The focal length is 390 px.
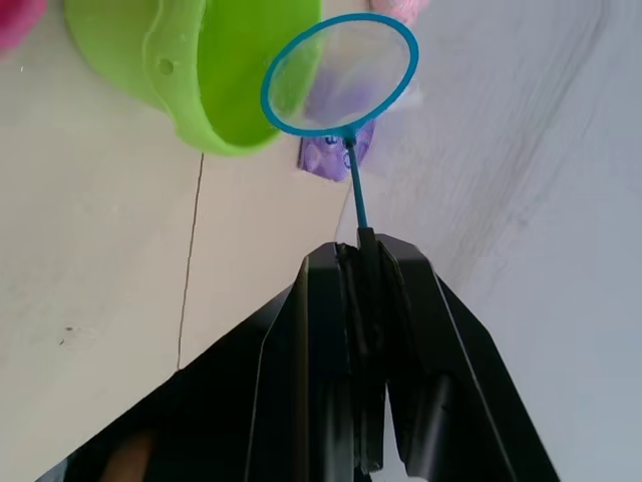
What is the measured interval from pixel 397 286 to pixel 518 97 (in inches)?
24.13

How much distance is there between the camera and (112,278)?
272 mm

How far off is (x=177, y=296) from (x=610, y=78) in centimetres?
62.5

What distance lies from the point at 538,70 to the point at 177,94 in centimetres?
56.7

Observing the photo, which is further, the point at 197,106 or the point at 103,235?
the point at 103,235

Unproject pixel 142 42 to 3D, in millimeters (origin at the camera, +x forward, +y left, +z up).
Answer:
(161, 73, 81)

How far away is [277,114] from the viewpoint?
18.6 centimetres

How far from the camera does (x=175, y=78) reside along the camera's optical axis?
0.538 ft

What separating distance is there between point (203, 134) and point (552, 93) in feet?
1.842

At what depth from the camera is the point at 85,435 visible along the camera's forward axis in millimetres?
319

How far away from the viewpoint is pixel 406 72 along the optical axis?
177 mm

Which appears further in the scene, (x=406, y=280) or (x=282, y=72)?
(x=282, y=72)

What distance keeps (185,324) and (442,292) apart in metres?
0.367

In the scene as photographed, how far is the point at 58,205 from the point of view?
218mm

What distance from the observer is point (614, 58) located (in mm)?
532

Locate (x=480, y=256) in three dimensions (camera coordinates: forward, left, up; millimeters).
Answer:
(643, -263, -31)

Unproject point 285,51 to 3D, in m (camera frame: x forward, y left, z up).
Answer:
(0.186, 0.017, 0.088)

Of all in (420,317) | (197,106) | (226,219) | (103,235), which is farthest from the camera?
(226,219)

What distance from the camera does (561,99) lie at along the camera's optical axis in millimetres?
560

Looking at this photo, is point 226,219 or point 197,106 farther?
point 226,219

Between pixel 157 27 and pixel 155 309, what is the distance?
0.247m

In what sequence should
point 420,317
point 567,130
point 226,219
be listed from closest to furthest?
point 420,317
point 226,219
point 567,130

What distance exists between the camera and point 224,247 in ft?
1.284
